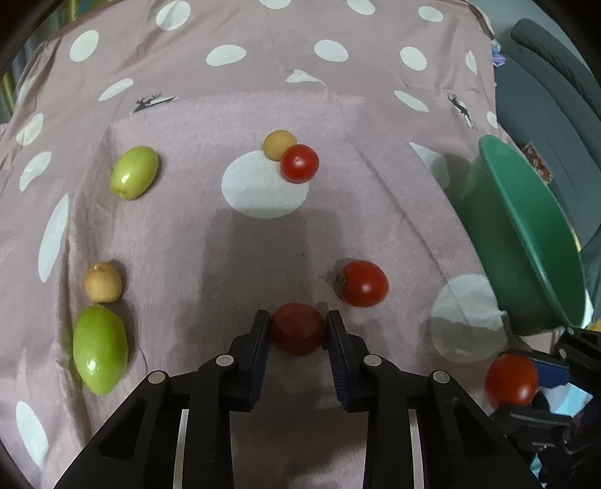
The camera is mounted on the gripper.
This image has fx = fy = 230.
1. What depth does the camera see the pink dotted cloth at pixel (x=233, y=241) at, in inches? Roughly is fine. Tell me briefly.
About 6 inches.
2. Can you see whether the spot at pixel (x=210, y=154) or the red tomato at pixel (x=297, y=333) is farther from the camera? Answer in a sentence.
The spot at pixel (x=210, y=154) is further away.
3. please estimate depth for the spot at pixel (x=452, y=113)
Answer in inches. Roughly is fine. Tell me briefly.
Looks like 13 inches.
4. Which is at a greater distance from the camera, the spot at pixel (x=447, y=211) or the spot at pixel (x=173, y=296)? Answer in a sentence.
The farther one is the spot at pixel (x=447, y=211).
